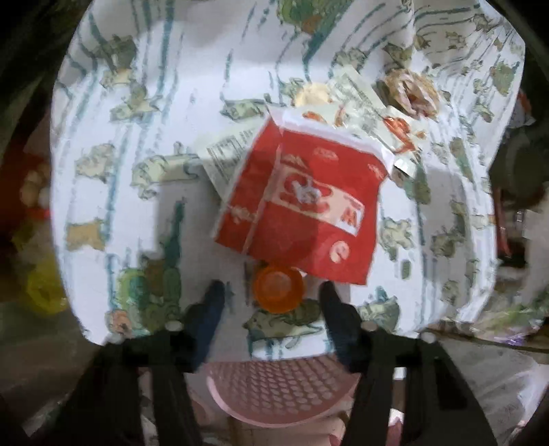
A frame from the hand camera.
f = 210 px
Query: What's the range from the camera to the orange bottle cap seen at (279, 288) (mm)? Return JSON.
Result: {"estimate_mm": 120}
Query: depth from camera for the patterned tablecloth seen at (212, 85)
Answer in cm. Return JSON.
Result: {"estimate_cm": 14.4}
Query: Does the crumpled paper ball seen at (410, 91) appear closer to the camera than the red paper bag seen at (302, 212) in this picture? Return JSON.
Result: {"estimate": false}
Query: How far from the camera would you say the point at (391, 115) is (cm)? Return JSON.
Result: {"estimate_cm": 16.5}
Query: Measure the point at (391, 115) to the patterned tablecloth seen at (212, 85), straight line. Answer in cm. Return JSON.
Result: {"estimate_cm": 17.3}
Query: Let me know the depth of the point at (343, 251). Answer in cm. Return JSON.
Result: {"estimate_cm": 11.3}
